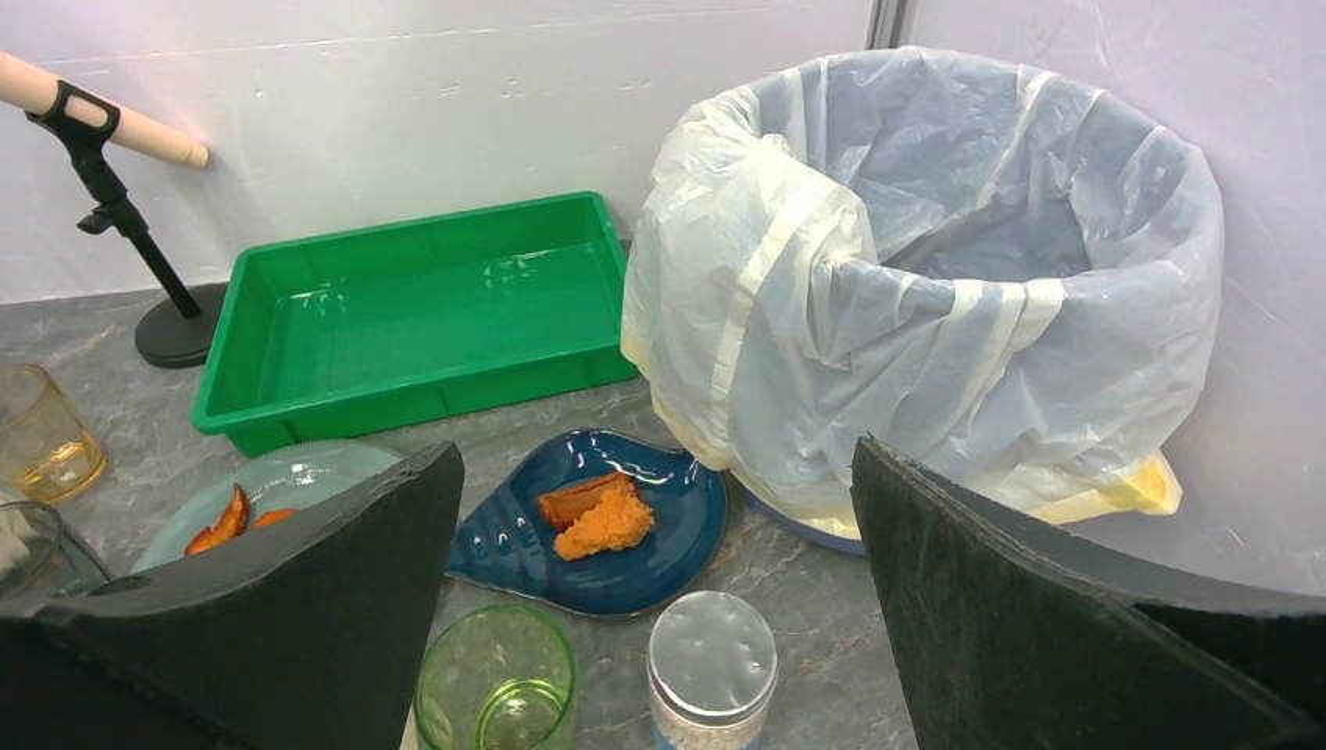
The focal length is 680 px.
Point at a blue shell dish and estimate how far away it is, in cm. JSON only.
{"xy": [615, 585], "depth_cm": 46.8}
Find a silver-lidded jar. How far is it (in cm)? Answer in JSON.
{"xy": [710, 657], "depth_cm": 29.6}
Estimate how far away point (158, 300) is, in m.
0.722
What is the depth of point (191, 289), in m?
0.704
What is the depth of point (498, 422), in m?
0.589
